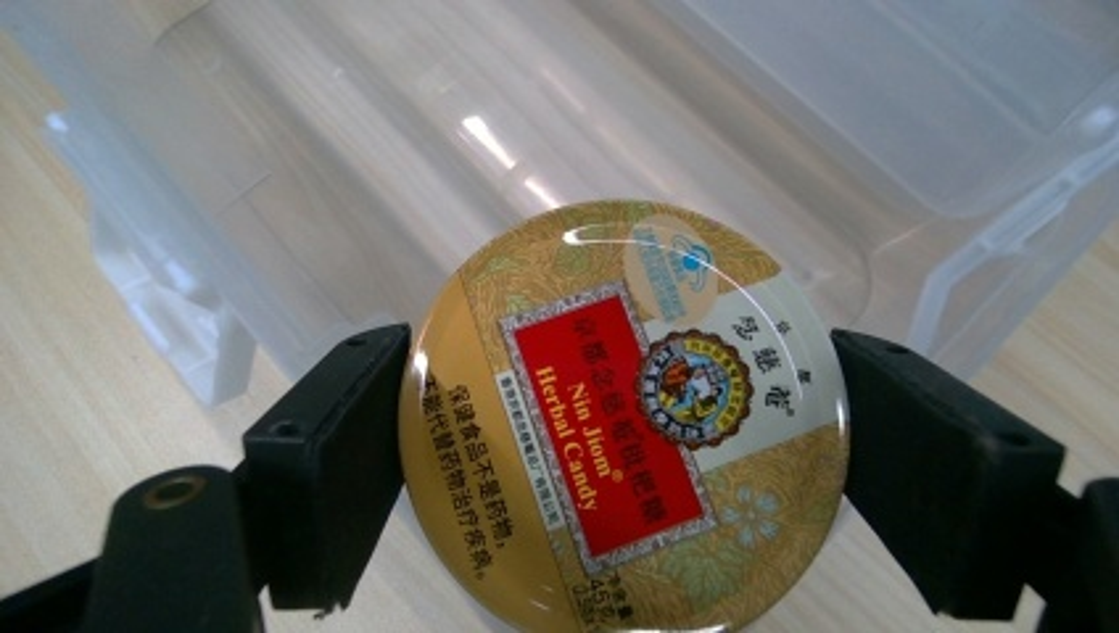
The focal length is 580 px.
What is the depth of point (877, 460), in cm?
7.9
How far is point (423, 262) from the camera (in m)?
0.236
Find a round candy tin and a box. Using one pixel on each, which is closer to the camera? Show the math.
Round candy tin: pixel (624, 431), depth ≈ 7.5 cm
Box: pixel (310, 143), depth ≈ 24.9 cm
Compare the depths: 7.5 < 24.9
Closer to the camera: round candy tin
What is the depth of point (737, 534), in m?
0.073
